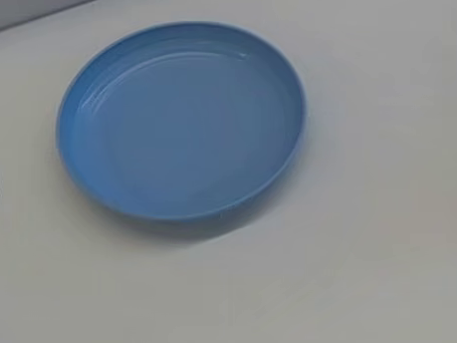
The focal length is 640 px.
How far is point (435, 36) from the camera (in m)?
0.566
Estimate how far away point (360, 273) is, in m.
0.453
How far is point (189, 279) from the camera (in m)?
0.463
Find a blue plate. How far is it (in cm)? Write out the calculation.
Position in the image: (184, 102)
Opposite edges: (58, 122), (304, 122)
Size in the image = 304 - 58 = 246 px
Real size ≈ 19.9 cm
Distance from the camera = focal length × real size / size in the image = 640 × 19.9 / 246 = 51.8 cm
